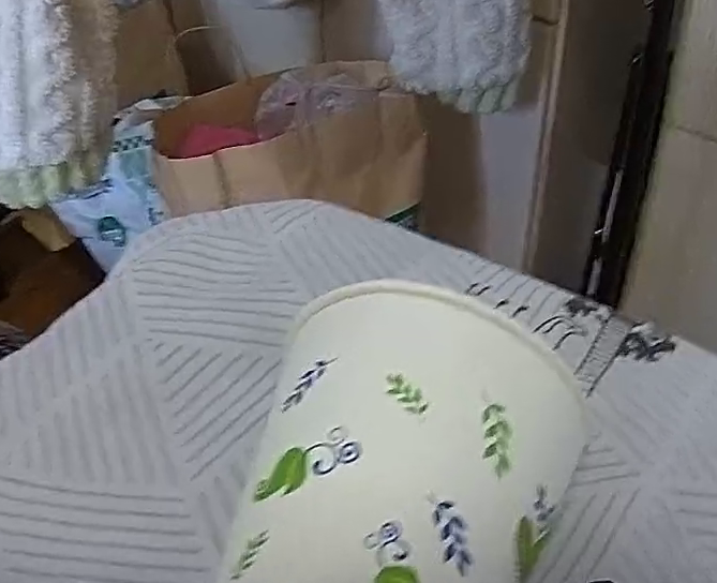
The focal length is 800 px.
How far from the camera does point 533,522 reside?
14.5 centimetres

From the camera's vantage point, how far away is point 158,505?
194mm

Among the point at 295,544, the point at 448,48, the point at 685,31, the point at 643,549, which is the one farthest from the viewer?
the point at 448,48

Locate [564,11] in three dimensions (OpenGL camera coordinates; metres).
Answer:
(0.250, 0.350, -0.918)

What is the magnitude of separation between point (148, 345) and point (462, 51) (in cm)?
69.9

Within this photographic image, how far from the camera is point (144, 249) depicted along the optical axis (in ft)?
0.914

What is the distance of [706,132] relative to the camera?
76.7 cm

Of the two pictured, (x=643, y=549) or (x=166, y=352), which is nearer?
(x=643, y=549)

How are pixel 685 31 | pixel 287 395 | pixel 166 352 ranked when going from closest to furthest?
pixel 287 395 < pixel 166 352 < pixel 685 31

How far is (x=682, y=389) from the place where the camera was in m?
0.224

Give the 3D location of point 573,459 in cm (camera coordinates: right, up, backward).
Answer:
(4.6, -3.4, -16.1)

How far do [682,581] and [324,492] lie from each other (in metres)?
0.102

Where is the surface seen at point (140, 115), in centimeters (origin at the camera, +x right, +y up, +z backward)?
(-27.3, 23.0, -97.3)

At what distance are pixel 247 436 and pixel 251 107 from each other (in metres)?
0.823

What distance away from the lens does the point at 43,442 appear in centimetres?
20.8

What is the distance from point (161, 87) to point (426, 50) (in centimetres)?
51.2

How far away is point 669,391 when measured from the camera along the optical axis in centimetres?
22.4

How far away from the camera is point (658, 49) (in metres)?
0.550

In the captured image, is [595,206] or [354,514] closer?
[354,514]

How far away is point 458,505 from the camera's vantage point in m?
0.134

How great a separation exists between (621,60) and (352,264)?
0.931 meters

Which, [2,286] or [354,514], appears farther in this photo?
[2,286]

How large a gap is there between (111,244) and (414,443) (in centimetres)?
98.5
